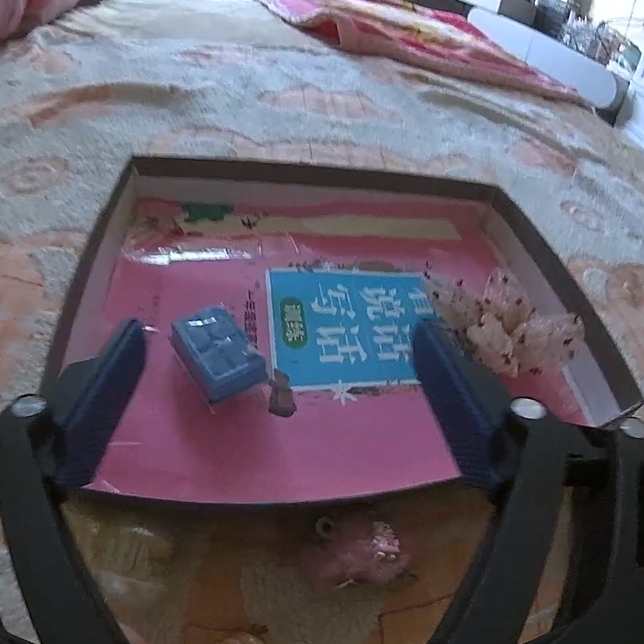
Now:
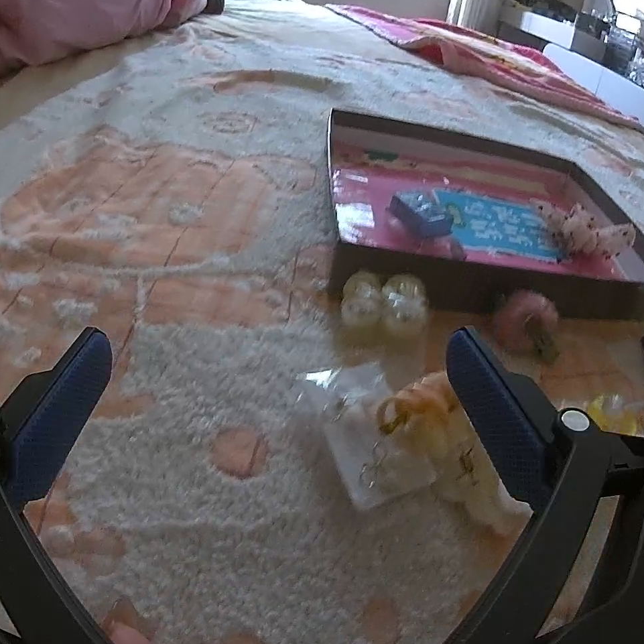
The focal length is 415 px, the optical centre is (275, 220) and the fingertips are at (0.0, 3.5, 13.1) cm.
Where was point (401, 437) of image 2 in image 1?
out of view
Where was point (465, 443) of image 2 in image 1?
out of view
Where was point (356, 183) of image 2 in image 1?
[149, 277]
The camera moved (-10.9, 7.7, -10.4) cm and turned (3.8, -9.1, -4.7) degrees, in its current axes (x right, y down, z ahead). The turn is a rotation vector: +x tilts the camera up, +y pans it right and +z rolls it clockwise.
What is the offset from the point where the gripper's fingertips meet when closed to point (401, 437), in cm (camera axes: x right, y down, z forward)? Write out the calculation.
Match in image 1: out of view, so can't triangulate
Depth ≈ 14.1 cm
Right of the camera ≈ 5.0 cm
Down from the camera ≈ 8.6 cm
Offset = (right, down, depth) − fingertips = (5.0, 8.6, 14.1) − (0.0, 3.5, 13.1) = (5.0, 5.1, 1.0) cm
Between the fingers? no
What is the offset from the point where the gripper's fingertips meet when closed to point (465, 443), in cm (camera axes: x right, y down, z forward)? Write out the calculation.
Match in image 1: out of view, so can't triangulate
Depth ≈ 13.9 cm
Right of the camera ≈ 7.8 cm
Down from the camera ≈ 9.2 cm
Offset = (right, down, depth) − fingertips = (7.8, 9.2, 13.9) − (0.0, 3.5, 13.1) = (7.8, 5.7, 0.8) cm
Between the fingers? no
